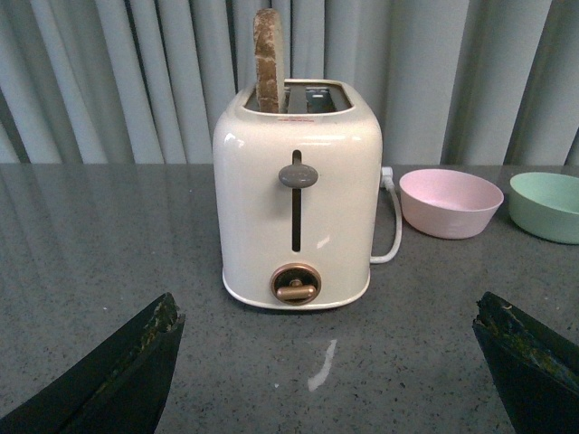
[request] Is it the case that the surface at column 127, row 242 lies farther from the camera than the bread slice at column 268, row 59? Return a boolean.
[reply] True
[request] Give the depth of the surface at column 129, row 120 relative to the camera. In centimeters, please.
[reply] Roughly 59.1 centimeters.
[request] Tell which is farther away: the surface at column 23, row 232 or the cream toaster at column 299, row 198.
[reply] The surface at column 23, row 232.
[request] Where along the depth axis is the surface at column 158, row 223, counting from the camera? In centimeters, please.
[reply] Roughly 44.8 centimeters.
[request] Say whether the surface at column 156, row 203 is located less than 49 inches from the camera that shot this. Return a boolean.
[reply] True
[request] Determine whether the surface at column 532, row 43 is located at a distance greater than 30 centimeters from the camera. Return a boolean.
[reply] True
